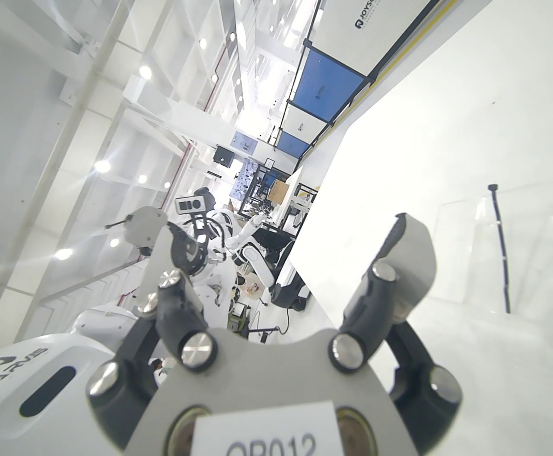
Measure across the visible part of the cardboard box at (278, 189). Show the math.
Actual span ≈ 22.4 cm
Endpoints: (273, 202), (282, 181)
Span in the image = √((282 − 273)² + (202 − 181)²) = 23 px
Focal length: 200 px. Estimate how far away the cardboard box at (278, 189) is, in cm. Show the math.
Depth = focal length × actual span / span in the image = 200 × 22.4 / 23 = 194.8 cm
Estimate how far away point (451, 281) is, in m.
0.195
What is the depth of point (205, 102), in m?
5.746
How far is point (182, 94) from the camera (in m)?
5.223
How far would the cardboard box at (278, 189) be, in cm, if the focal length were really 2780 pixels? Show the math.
Depth = focal length × actual span / span in the image = 2780 × 22.4 / 23 = 2707.5 cm
